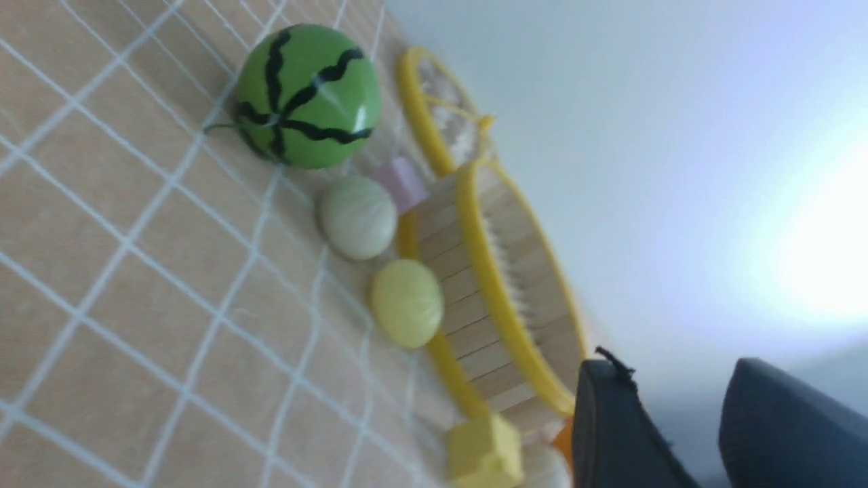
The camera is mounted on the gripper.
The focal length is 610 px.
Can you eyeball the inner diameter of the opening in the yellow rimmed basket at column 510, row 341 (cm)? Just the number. 20.7
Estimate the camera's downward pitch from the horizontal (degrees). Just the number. 20
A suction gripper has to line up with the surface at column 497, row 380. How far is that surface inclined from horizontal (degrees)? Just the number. 89
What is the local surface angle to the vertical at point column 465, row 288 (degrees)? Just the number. 1
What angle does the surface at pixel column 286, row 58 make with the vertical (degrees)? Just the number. 20
